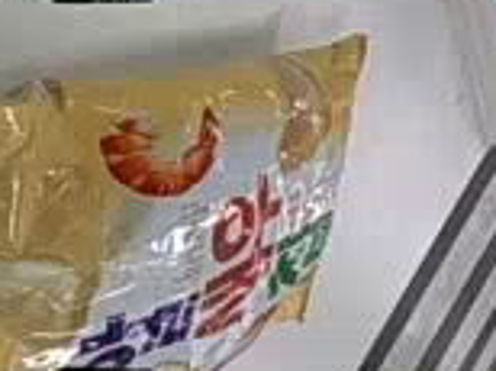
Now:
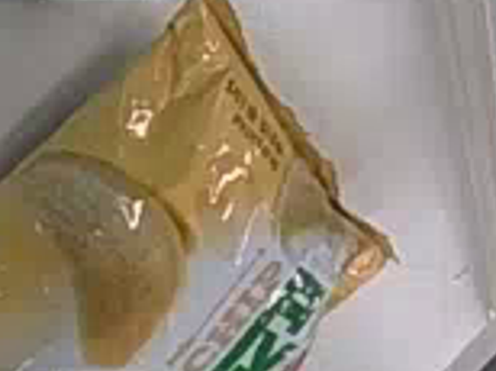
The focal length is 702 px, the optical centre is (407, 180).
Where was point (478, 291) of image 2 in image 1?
[474, 119]
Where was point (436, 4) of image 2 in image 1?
out of view
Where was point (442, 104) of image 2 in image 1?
out of view
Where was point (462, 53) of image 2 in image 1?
out of view
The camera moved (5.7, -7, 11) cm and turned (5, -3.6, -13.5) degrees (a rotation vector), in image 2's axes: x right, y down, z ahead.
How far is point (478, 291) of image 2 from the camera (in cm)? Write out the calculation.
Match in image 1: (474, 119)
Lens distortion: small
With the camera's turn undone = (474, 119) rotated by (-5, 3.6, 13.5) degrees = (524, 202)
Shift in y = 202 − 291 = -89 px
Pixels from centre = 202 − 180 = 22 px
Depth = (focal length × move down − pixels from centre × move ahead) ÷ shift = (702 × (-7) − 22 × 11) ÷ (-89) = (-4914 − 242) ÷ (-89) = -5156 ÷ (-89) = 57.9 cm
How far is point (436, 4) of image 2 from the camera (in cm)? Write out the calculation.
Match in image 1: out of view, so can't triangulate
Depth by eye ≈ 31.2 cm
